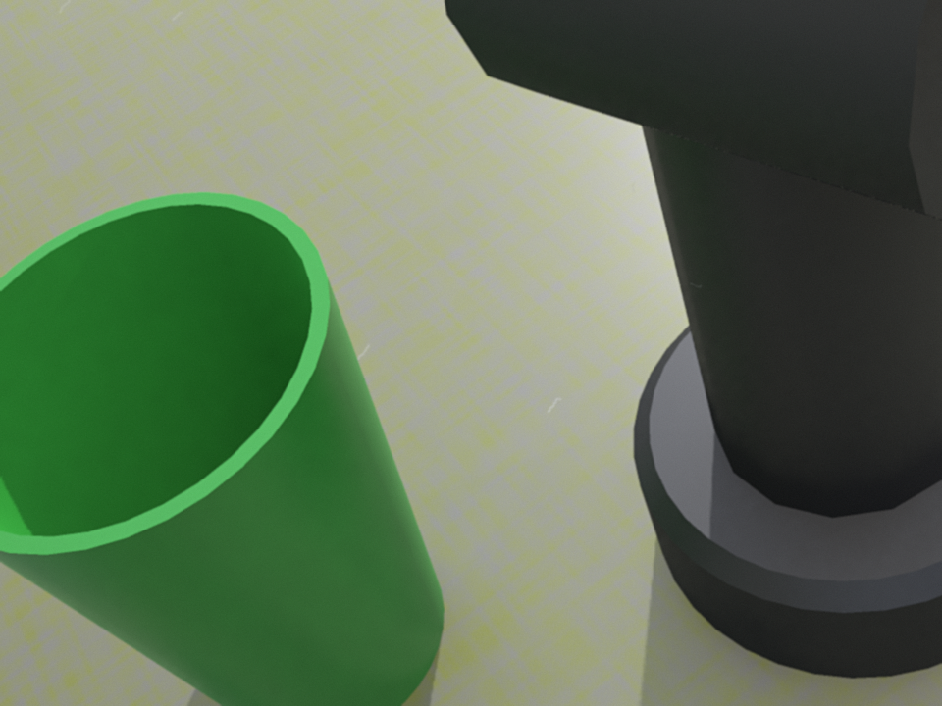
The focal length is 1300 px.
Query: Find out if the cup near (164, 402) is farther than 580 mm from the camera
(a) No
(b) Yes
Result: (a)
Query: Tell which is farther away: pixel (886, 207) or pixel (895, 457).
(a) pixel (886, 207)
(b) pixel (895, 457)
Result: (b)
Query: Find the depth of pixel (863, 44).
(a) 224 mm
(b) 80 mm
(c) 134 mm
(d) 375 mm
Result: (c)
